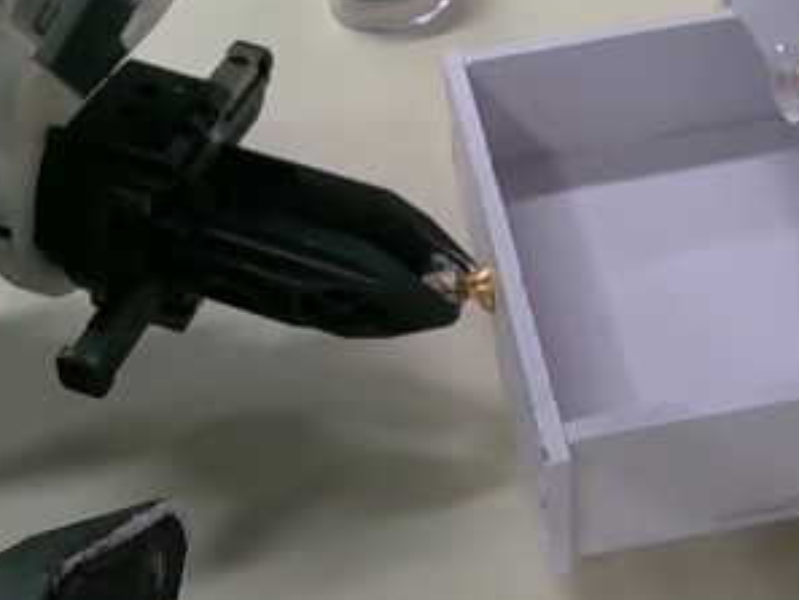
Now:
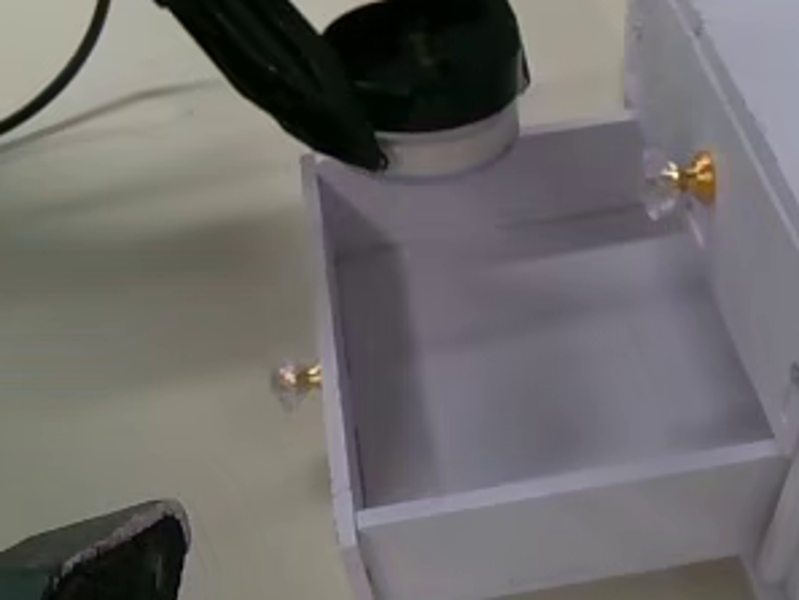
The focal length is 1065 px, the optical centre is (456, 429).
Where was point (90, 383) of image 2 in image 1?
[151, 374]
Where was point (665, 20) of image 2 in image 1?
out of view
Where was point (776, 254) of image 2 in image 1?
out of view
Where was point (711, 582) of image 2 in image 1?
out of view
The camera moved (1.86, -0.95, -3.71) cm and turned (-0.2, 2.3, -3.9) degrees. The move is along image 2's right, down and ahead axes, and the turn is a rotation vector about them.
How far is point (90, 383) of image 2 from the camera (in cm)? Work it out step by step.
In image 1: (151, 374)
Lens distortion: small
With the camera's turn undone = (151, 374) rotated by (0.2, -2.3, 3.9) degrees = (109, 347)
Shift in y = 347 - 383 = -36 px
Pixels from centre = 347 - 429 = -82 px
Depth = (focal length * move down - pixels from centre * move ahead) / shift = (1065 * (-0.95) - (-82) * (-3.71)) / (-36) = (-1011.75 - 304.22) / (-36) = -1315.97 / (-36) = 36.6 cm
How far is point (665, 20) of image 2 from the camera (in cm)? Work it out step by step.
In image 1: out of view, so can't triangulate
Estimated depth ≈ 28.5 cm
